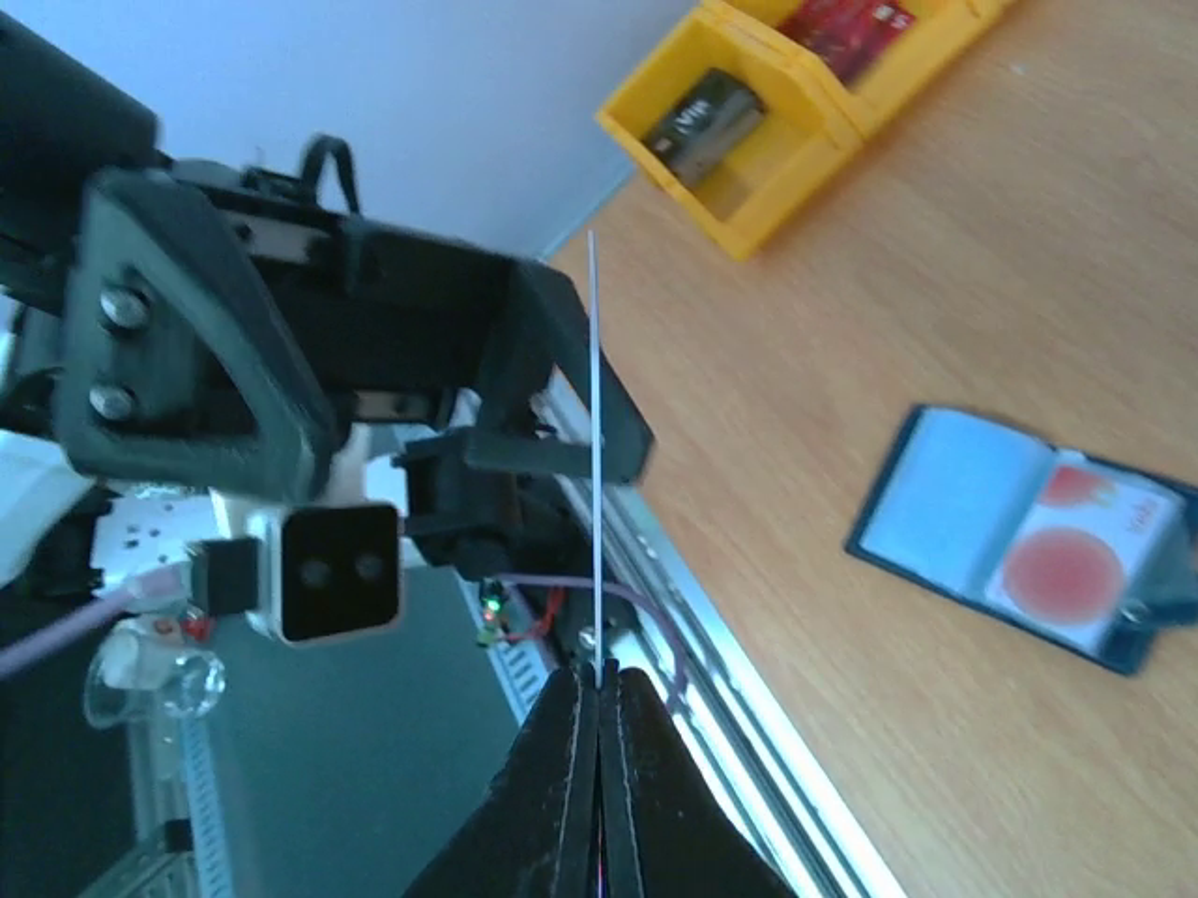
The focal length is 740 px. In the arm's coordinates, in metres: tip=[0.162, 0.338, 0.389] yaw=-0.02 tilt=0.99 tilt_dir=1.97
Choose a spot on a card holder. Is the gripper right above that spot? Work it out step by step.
Card holder: pixel (1054, 541)
Where the gripper would land: (974, 758)
Gap right in the image ~ 0.061 m
Gap up in the image ~ 0.105 m
Image right, in the arm's axes = (cos(yaw), sin(yaw)) = (cos(-0.02), sin(-0.02)) = (1.000, -0.020)
Image up, in the arm's axes = (-sin(yaw), cos(yaw)) = (0.020, 1.000)
Move = gap right * image right + gap up * image up = 0.061 * (1.000, -0.020) + 0.105 * (0.020, 1.000) = (0.063, 0.104) m
Goal = tip + move = (0.162, 0.338) + (0.063, 0.104) = (0.225, 0.442) m
Distance to move = sqrt(0.063**2 + 0.104**2) = 0.122 m
Lined up (within 0.02 m)? 0.122 >= 0.02, so no
